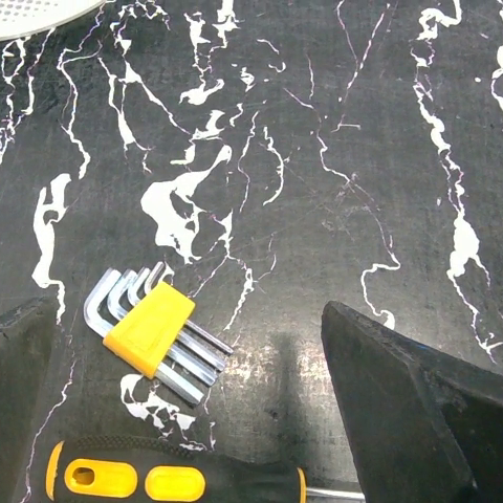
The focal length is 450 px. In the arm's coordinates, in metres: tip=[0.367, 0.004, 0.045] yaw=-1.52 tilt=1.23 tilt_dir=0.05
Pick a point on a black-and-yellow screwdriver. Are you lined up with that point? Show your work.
Black-and-yellow screwdriver: at (105, 468)
Spot straight below the gripper: (186, 325)
Offset right in the image ≈ -0.025 m
Offset up in the image ≈ -0.049 m
Image right, in the arm's axes = (cos(yaw), sin(yaw)) = (cos(-1.52), sin(-1.52)) = (0.051, -0.999)
Image up, in the arm's axes = (-sin(yaw), cos(yaw)) = (0.999, 0.051)
Move = offset right × image right + offset up × image up = -0.025 × (0.051, -0.999) + (-0.049) × (0.999, 0.051) = (-0.050, 0.022) m
Goal = tip + move = (0.367, 0.004) + (-0.050, 0.022) = (0.317, 0.026) m
Distance to move = √((-0.050)² + 0.022²) = 0.055 m
Lined up (within 0.02 m)? 0.055 ≥ 0.02, so no
